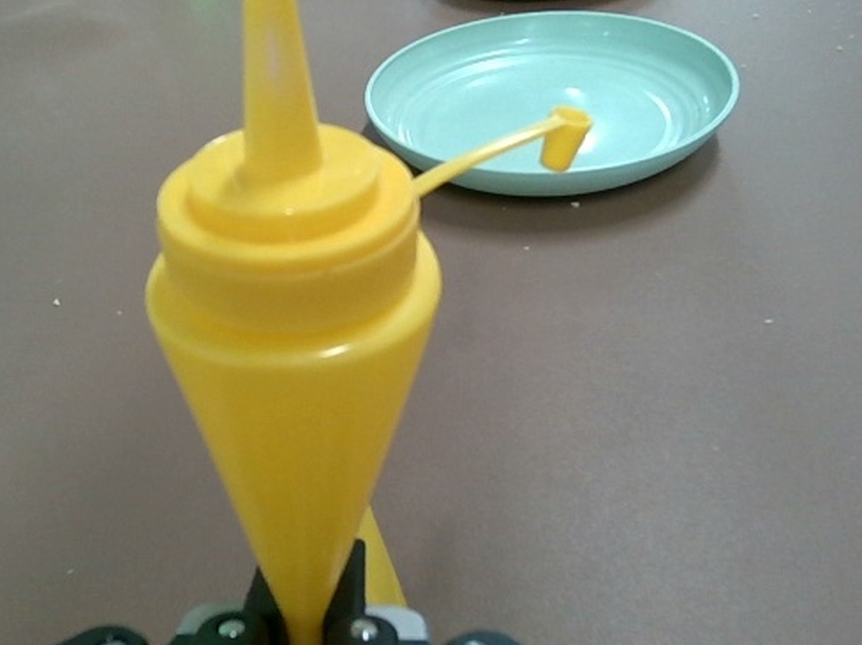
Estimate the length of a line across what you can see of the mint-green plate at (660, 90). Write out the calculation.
Actual size ≈ 18.8 cm
Edge pixels: (367, 103), (734, 103)
Apparent size = 734 - 367 = 367 px
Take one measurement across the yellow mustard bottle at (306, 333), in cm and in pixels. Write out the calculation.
Actual size ≈ 3.8 cm
Edge pixels: (147, 289), (417, 365)
Apparent size = √((417 - 147)² + (365 - 289)²) = 280 px
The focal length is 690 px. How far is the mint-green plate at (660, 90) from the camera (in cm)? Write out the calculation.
Distance = focal length · actual size / apparent size = 690 · 18.8 / 367 = 35.3 cm
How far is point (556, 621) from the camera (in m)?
0.192
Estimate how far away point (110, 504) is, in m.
0.240
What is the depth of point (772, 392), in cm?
23.8
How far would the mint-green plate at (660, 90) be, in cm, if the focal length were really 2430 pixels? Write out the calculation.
Distance = focal length · actual size / apparent size = 2430 · 18.8 / 367 = 124.5 cm
